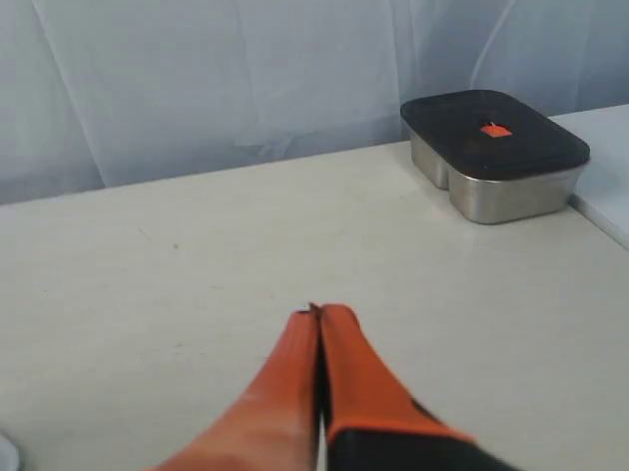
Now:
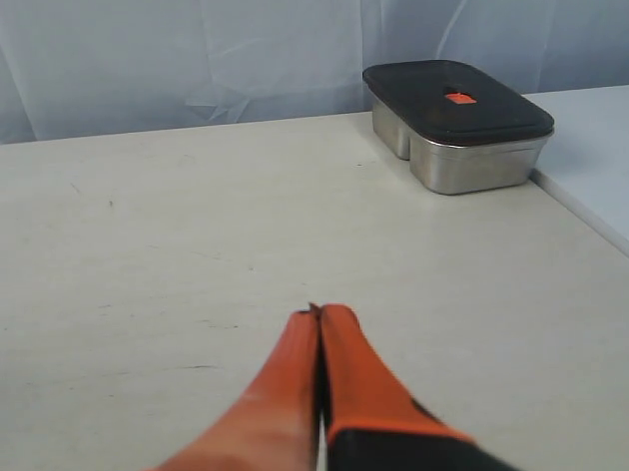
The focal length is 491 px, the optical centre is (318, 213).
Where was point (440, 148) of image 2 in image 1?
[477, 183]
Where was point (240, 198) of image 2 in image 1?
[290, 236]
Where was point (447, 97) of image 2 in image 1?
[483, 130]
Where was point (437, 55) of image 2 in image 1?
[472, 80]
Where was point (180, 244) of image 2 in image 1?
[239, 284]
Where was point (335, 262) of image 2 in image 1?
[382, 297]
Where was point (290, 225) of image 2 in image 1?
[338, 261]
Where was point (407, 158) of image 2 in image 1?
[446, 188]
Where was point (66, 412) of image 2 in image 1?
[154, 443]
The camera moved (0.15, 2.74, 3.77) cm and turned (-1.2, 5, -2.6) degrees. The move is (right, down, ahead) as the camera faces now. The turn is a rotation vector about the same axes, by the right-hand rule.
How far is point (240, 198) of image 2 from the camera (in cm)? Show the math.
Same point in image 1: (290, 236)
Lens distortion: small
Without the rotation = (290, 236) rotated by (1.2, -5, 2.6) degrees = (246, 224)
Disparity in y = 224 − 198 = 26 px
Pixels from centre = 224 − 213 = 11 px
Depth = (focal length × move down − pixels from centre × move ahead) / disparity = (491 × 2.74 − 11 × 3.77) / 26 = (1345.34 − 41.47) / 26 = 1303.87 / 26 = 50.1 cm
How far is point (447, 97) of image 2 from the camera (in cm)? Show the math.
Same point in image 1: (483, 130)
Lens distortion: small
Without the rotation = (483, 130) rotated by (1.2, -5, 2.6) degrees = (441, 128)
Disparity in y = 128 − 97 = 31 px
Pixels from centre = 128 − 213 = -85 px
Depth = (focal length × move down − pixels from centre × move ahead) / disparity = (491 × 2.74 − (-85) × 3.77) / 31 = (1345.34 − (-320.45)) / 31 = 1665.79 / 31 = 53.7 cm
